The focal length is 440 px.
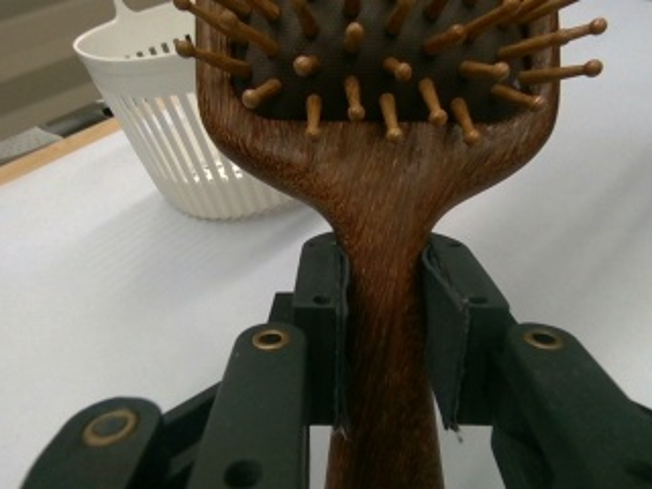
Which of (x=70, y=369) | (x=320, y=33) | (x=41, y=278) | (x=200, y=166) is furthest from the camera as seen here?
(x=41, y=278)

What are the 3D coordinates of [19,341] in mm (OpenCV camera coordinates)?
(-155, 49, 226)

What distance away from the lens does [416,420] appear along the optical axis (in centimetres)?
8.1

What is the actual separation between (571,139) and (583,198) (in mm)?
60

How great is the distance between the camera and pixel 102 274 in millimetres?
254

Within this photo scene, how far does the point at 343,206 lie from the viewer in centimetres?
8.2

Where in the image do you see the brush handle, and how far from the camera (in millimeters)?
(384,306), 82 millimeters

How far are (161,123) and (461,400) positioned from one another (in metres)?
0.20

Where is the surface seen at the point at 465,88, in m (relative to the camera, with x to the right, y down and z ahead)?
(0.026, -0.029, 0.081)

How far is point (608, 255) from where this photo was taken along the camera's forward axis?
198mm

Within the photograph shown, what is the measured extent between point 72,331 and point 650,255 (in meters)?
0.28

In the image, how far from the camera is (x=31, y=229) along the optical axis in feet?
0.99

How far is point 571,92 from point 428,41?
29.1 centimetres

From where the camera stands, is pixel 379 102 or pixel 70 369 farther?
pixel 70 369

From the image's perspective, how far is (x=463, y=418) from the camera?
70mm

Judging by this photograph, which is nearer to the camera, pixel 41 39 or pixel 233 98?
pixel 233 98

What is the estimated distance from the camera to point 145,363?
0.661ft

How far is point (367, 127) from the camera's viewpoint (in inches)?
3.16
